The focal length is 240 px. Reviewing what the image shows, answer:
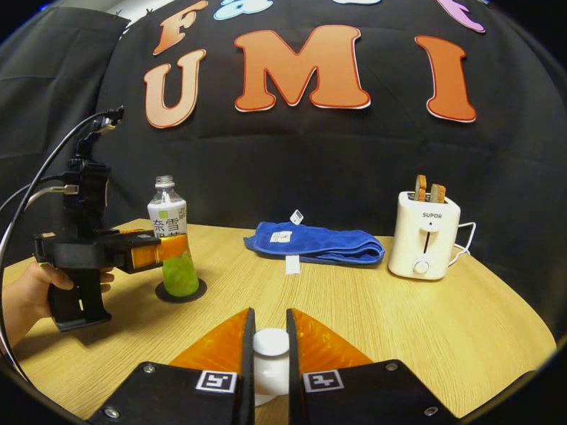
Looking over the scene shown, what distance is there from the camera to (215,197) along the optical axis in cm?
70.6

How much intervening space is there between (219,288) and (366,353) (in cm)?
26.2

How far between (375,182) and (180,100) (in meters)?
0.674

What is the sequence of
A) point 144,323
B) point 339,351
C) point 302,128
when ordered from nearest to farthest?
point 339,351 → point 144,323 → point 302,128

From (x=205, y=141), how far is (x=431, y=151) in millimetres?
647

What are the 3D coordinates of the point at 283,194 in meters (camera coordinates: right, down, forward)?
(0.001, -0.058, 0.639)

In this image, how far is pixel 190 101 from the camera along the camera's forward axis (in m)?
0.618

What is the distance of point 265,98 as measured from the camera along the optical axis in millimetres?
561

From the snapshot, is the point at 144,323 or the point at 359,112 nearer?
the point at 144,323

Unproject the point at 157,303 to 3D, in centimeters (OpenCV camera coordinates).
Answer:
(-19.7, 16.5, 29.6)

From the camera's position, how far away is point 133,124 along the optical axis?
0.714 m

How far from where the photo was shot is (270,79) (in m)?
0.542

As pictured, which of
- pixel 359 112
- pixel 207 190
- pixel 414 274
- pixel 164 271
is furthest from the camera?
pixel 207 190

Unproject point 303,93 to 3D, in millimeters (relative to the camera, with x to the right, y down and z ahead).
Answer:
(57, -354, 529)

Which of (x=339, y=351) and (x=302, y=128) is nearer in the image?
(x=339, y=351)

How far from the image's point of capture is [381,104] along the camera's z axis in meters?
0.474

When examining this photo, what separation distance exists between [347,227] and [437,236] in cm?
30.1

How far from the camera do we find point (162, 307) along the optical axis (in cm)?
29.0

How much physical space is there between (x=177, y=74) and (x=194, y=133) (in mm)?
279

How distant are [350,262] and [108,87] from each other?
1311 mm

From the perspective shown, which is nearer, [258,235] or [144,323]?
[144,323]

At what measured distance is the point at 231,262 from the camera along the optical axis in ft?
1.546

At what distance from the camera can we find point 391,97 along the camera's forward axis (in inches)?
18.06
